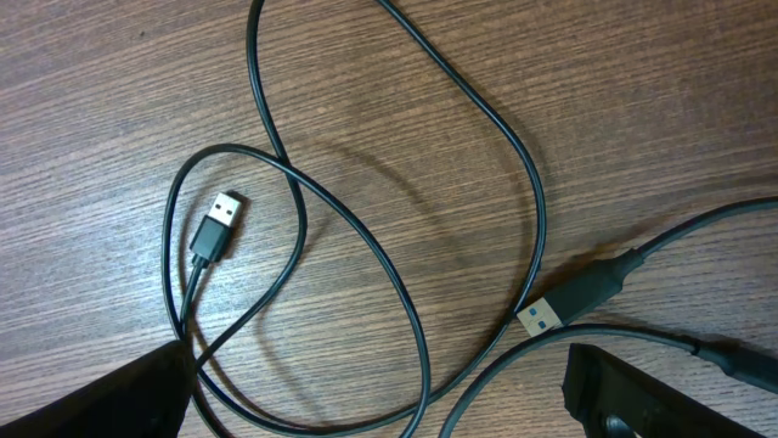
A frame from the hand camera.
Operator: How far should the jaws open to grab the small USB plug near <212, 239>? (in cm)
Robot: About 1.5 centimetres.
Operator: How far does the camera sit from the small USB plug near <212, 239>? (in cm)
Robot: About 17.8 centimetres.
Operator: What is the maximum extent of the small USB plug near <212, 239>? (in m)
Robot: About 0.032 metres.
